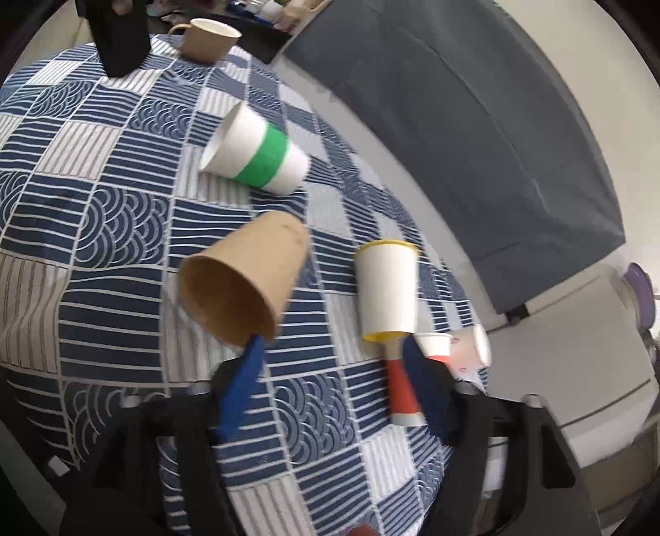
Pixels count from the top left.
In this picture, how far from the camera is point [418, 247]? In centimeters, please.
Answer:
45.9 centimeters
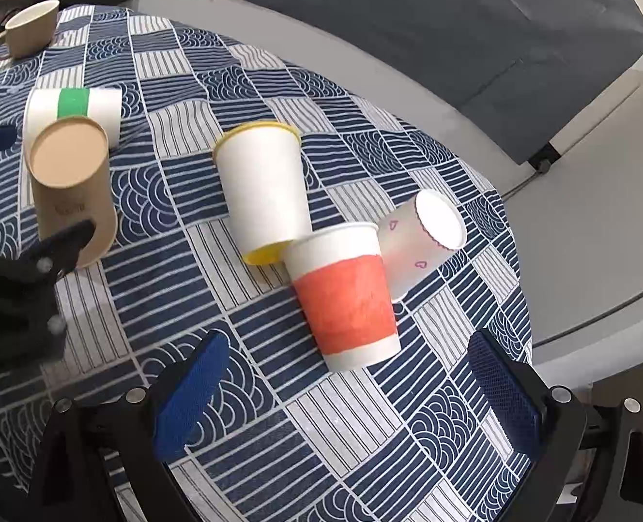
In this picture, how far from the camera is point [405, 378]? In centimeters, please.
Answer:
23.5 centimeters
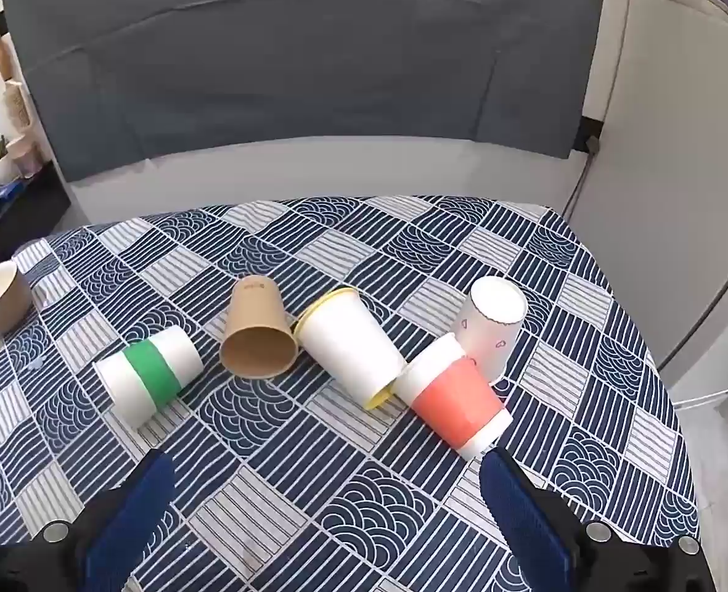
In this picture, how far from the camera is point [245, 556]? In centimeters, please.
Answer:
22.7 centimeters
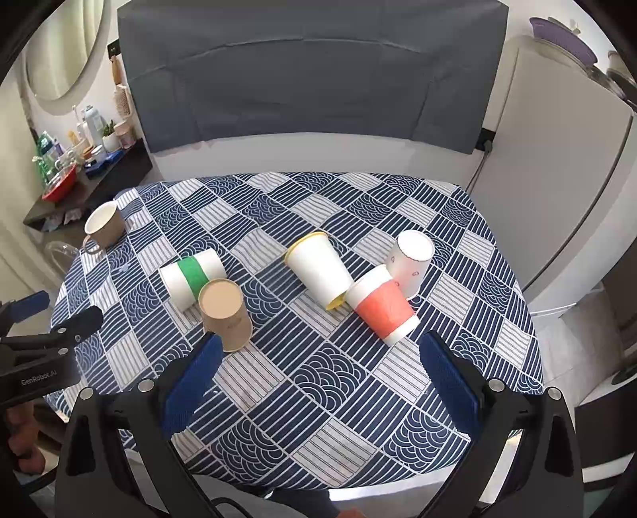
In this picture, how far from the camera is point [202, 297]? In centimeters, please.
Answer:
24.6 centimeters
